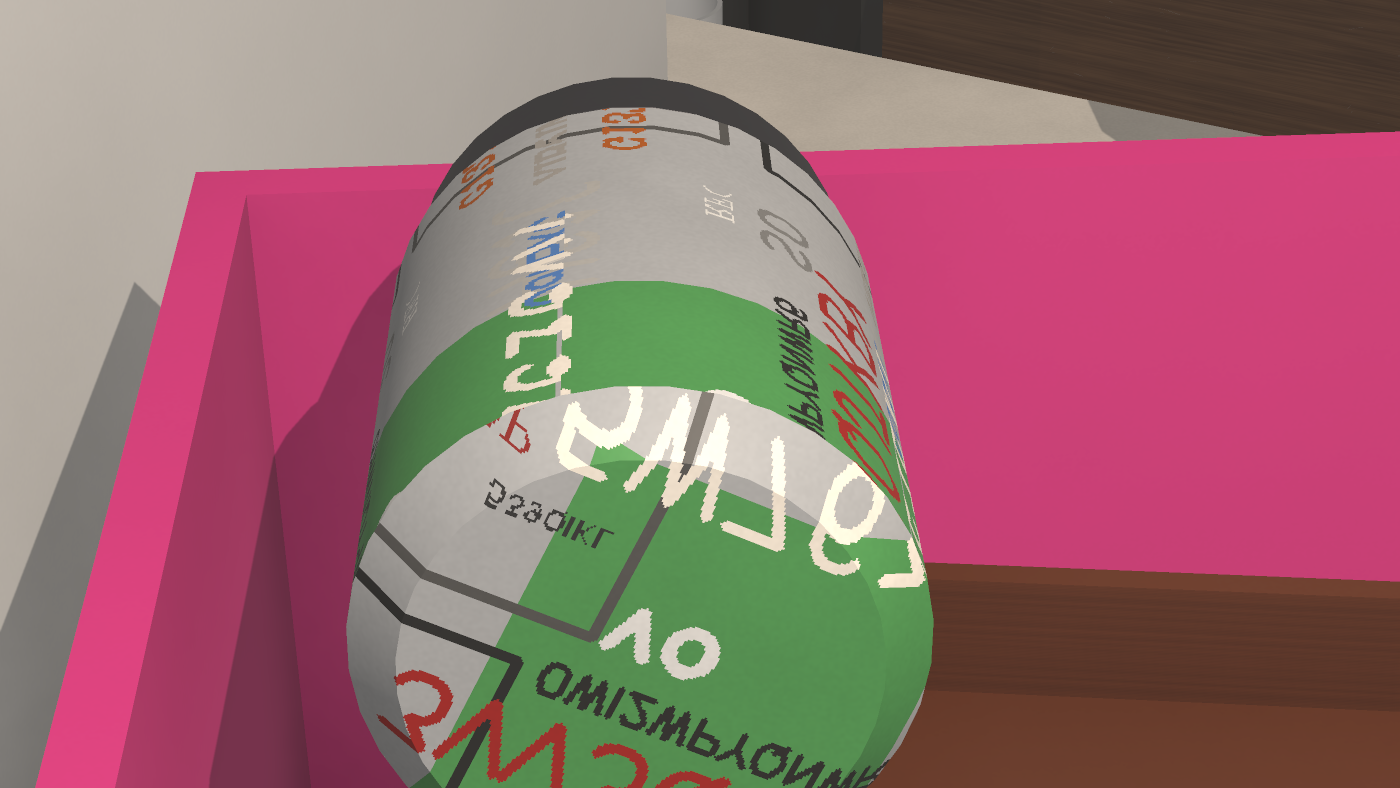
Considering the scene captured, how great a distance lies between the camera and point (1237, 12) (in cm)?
276.8

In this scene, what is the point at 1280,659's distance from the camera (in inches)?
15.90

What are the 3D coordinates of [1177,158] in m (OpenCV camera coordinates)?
(0.074, -0.037, 0.441)

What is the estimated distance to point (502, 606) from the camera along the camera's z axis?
31.9 cm

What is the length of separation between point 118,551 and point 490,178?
7.1 cm

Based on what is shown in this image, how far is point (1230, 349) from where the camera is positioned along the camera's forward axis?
0.457 meters

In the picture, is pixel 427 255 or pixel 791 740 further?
pixel 427 255

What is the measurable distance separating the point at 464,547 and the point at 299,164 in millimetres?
228

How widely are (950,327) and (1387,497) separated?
8.2 cm

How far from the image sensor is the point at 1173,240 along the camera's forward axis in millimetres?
446

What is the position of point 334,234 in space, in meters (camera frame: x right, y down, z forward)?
(-0.057, -0.025, 0.440)

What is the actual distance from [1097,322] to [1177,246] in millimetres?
18

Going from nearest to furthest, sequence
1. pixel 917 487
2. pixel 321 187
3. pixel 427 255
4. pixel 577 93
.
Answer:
pixel 427 255
pixel 577 93
pixel 321 187
pixel 917 487

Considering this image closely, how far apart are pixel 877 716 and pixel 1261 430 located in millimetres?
158

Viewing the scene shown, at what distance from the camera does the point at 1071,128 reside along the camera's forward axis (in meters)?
0.734

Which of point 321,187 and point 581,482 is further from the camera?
point 321,187

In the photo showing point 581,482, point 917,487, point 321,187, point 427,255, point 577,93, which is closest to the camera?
point 581,482

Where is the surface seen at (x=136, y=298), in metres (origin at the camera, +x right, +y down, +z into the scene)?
(-0.095, -0.016, 0.480)

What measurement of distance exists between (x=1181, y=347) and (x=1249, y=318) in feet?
0.038

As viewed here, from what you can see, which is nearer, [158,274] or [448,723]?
[448,723]

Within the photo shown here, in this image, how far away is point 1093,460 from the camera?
0.466m

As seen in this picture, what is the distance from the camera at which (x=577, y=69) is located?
0.655m

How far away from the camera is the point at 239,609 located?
0.412 metres
